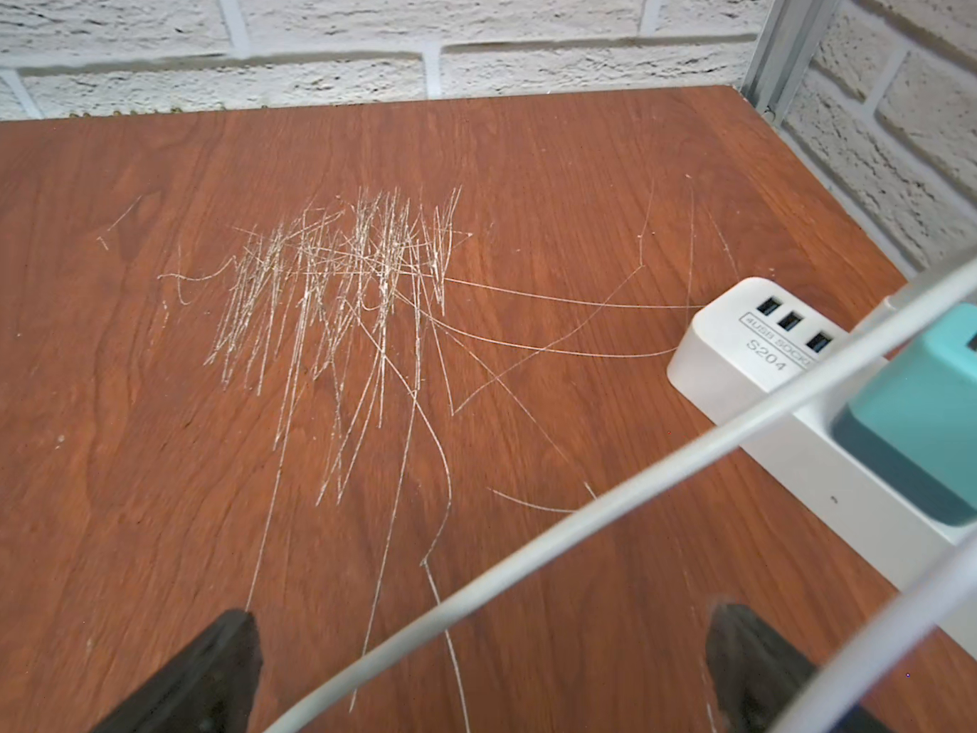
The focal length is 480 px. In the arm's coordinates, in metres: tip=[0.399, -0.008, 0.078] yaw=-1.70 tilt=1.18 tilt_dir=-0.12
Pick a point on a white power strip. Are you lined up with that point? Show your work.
White power strip: at (753, 357)
Spot straight below the gripper: (494, 694)
Error right in the image ~ 0.103 m
Error up in the image ~ 0.104 m
Image right, in the arm's axes = (cos(yaw), sin(yaw)) = (cos(-1.70), sin(-1.70)) = (-0.129, -0.992)
Image up, in the arm's axes = (-sin(yaw), cos(yaw)) = (0.992, -0.129)
Move = error right * image right + error up * image up = 0.103 * (-0.129, -0.992) + 0.104 * (0.992, -0.129) = (0.090, -0.116) m
Goal = tip + move = (0.399, -0.008) + (0.090, -0.116) = (0.489, -0.124) m
Length of the move = sqrt(0.090**2 + (-0.116)**2) = 0.147 m
Lined up (within 0.02 m)? 0.147 >= 0.02, so no
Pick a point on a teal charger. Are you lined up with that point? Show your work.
Teal charger: at (968, 417)
Spot straight below the gripper: (494, 694)
Error right in the image ~ 0.128 m
Error up in the image ~ 0.052 m
Image right, in the arm's axes = (cos(yaw), sin(yaw)) = (cos(-1.70), sin(-1.70)) = (-0.129, -0.992)
Image up, in the arm's axes = (-sin(yaw), cos(yaw)) = (0.992, -0.129)
Move = error right * image right + error up * image up = 0.128 * (-0.129, -0.992) + 0.052 * (0.992, -0.129) = (0.035, -0.134) m
Goal = tip + move = (0.399, -0.008) + (0.035, -0.134) = (0.434, -0.142) m
Length of the move = sqrt(0.035**2 + (-0.134)**2) = 0.138 m
Lined up (within 0.02 m)? 0.138 >= 0.02, so no
